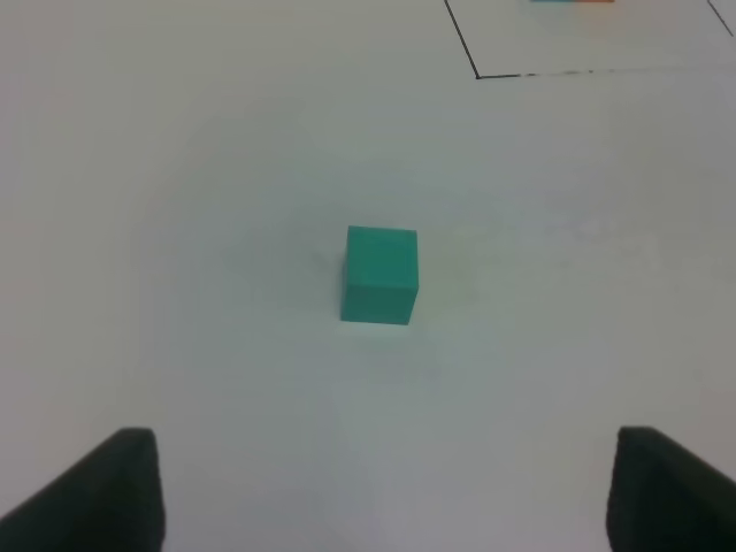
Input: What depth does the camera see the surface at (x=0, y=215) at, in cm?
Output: I'd say 41.6cm.
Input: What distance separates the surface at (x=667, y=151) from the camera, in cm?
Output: The surface at (x=667, y=151) sits about 51.6cm away.
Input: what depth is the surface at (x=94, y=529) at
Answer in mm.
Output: About 94mm from the camera.
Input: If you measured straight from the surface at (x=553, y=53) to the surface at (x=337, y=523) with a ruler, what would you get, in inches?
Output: Roughly 16.3in in a straight line.
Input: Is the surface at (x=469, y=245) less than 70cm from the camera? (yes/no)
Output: yes
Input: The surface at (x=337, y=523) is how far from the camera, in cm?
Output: Maybe 33.3cm.
